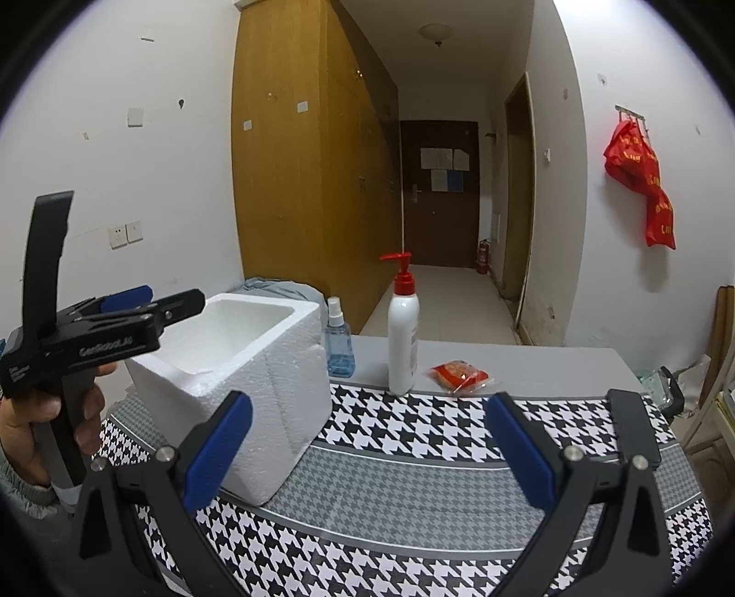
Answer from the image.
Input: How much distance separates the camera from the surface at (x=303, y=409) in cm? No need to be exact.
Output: Depth: 29 cm.
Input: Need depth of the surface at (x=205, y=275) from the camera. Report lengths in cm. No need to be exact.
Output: The camera is 132 cm from the surface at (x=205, y=275).
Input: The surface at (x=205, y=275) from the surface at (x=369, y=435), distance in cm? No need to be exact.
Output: My estimate is 136 cm.
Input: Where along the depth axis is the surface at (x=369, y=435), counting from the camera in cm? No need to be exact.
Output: I'd say 33 cm.
